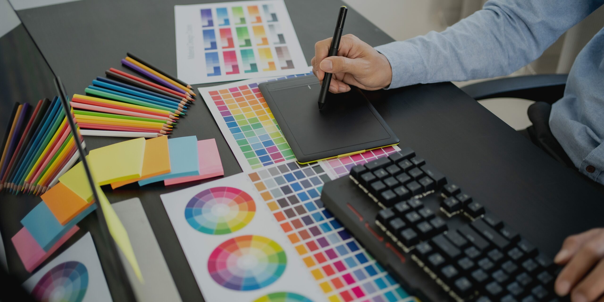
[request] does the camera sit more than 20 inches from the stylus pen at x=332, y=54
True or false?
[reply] true
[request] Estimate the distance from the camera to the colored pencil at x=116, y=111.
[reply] 32.5 inches
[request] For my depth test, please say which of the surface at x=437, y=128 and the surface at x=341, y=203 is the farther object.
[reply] the surface at x=437, y=128
